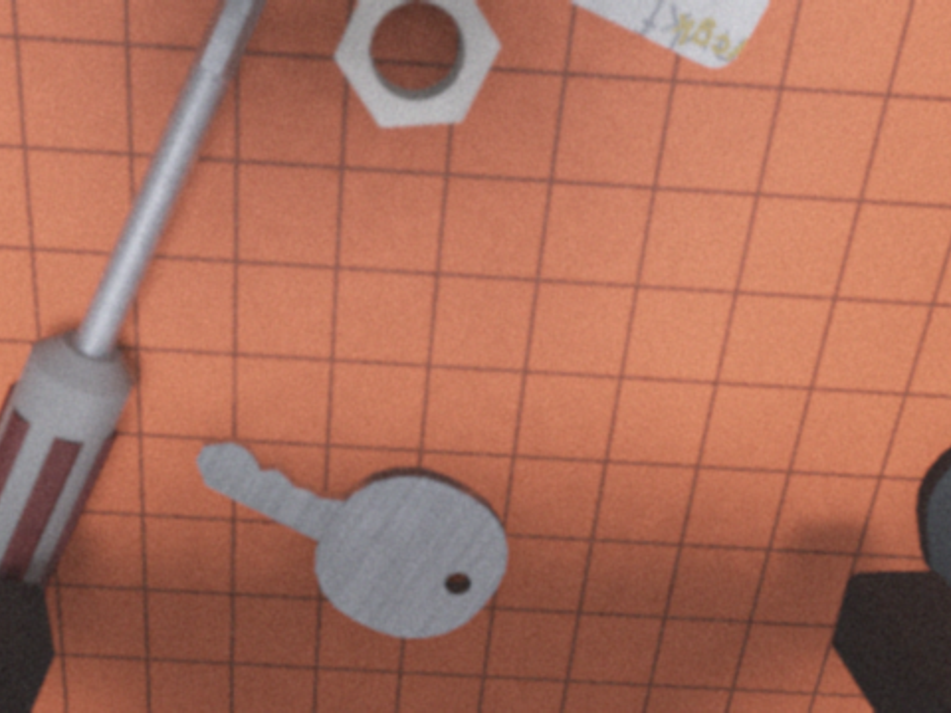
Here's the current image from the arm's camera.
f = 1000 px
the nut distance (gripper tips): 6.5 centimeters
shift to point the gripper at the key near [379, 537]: left 0.8 centimeters / up 0.2 centimeters
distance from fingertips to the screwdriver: 5.6 centimeters
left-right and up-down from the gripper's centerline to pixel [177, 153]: left 3.2 centimeters / up 5.9 centimeters
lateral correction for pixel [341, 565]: left
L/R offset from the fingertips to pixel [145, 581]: left 4.3 centimeters
